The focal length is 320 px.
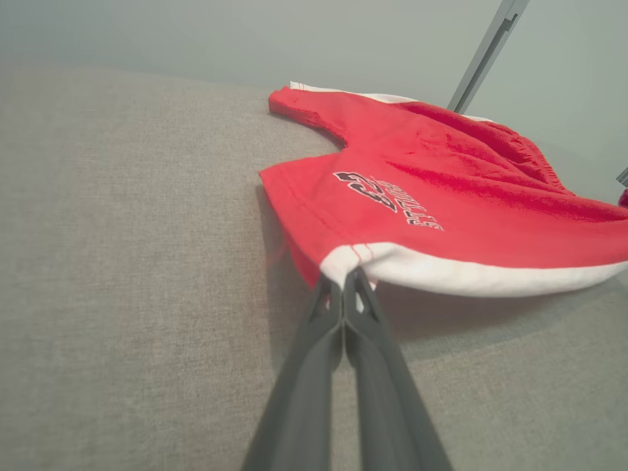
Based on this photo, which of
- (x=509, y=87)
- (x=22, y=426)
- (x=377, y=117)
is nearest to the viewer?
(x=22, y=426)

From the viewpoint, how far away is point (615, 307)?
240 mm

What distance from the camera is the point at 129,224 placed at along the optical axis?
0.18 m

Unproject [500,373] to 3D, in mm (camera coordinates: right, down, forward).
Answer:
(111, 82, 173)

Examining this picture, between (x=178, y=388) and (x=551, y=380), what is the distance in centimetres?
21.1

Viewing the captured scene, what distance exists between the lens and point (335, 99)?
0.32m

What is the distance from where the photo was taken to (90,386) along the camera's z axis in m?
0.13

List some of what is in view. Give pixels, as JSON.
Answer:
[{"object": "garment", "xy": [453, 202]}]

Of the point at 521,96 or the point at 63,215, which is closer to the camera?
the point at 63,215

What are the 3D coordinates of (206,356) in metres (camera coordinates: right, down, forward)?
(-0.047, 0.053, 0.143)

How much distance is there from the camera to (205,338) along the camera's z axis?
5.82 inches

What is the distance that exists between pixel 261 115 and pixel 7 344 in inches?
9.50

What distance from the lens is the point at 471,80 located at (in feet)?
2.42

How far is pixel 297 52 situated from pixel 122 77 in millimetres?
426

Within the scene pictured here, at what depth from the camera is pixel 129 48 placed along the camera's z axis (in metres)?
0.57

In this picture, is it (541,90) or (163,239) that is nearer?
(163,239)

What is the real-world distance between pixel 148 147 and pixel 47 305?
12.4 cm

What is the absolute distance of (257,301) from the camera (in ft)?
0.54
